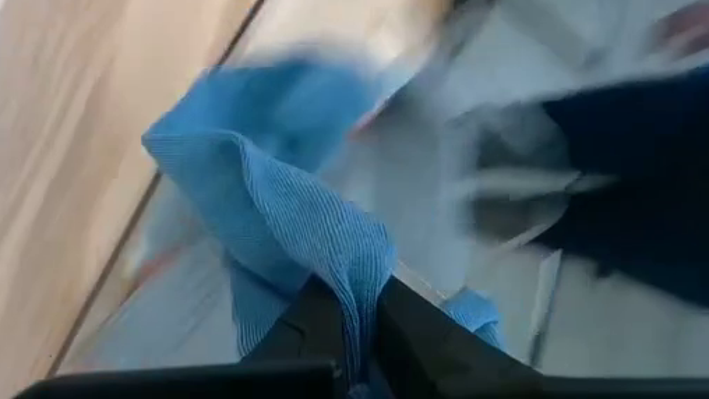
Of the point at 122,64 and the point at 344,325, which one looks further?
the point at 122,64

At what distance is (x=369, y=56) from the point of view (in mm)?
307

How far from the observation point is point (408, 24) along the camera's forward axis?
1.071 ft

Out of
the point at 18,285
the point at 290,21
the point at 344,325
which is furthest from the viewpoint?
the point at 290,21

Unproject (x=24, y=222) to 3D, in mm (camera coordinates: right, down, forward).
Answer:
(-150, 10, 194)

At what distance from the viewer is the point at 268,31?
0.869ft

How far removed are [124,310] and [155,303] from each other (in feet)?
0.049

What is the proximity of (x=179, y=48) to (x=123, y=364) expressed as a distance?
0.544ft

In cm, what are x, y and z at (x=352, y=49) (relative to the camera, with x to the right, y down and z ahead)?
(-0.2, -9.8, 29.9)

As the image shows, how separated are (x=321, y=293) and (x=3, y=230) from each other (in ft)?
0.595

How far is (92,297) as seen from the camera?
0.210 meters

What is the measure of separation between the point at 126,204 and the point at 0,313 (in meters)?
0.072

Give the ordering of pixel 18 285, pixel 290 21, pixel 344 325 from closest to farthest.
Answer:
pixel 344 325, pixel 18 285, pixel 290 21

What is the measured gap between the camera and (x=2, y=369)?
0.188 metres

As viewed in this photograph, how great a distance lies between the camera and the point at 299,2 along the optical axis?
277 mm

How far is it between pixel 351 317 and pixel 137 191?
181mm

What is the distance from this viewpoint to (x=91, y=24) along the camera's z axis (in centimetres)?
21.1

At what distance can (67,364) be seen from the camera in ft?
0.665

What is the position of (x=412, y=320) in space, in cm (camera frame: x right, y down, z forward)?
(1.0, 2.0, 7.6)

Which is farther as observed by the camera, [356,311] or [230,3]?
[230,3]

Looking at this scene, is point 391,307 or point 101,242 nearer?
point 391,307

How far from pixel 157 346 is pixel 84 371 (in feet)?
0.113

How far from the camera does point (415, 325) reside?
0.245ft
